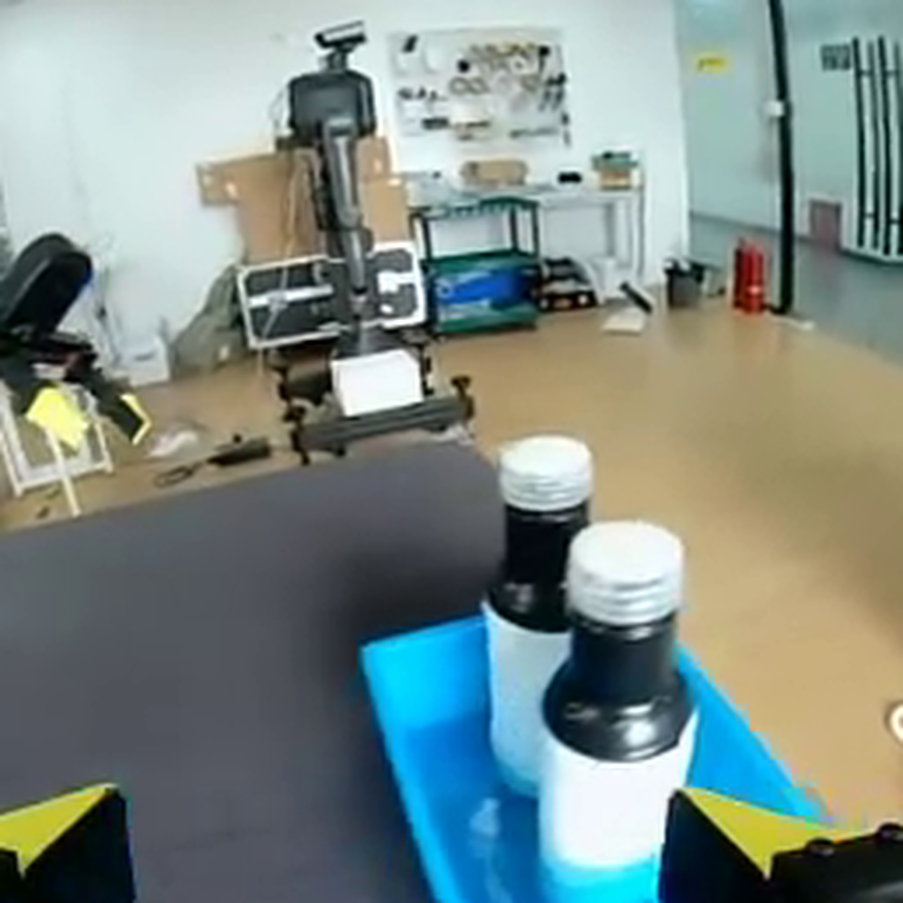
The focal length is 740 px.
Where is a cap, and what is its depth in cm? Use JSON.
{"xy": [628, 565], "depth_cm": 24.5}
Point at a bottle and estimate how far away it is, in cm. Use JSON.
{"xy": [621, 705], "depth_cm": 26.0}
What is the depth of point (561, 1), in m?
3.69
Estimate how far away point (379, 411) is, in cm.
262.7
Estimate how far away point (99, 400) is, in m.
0.55
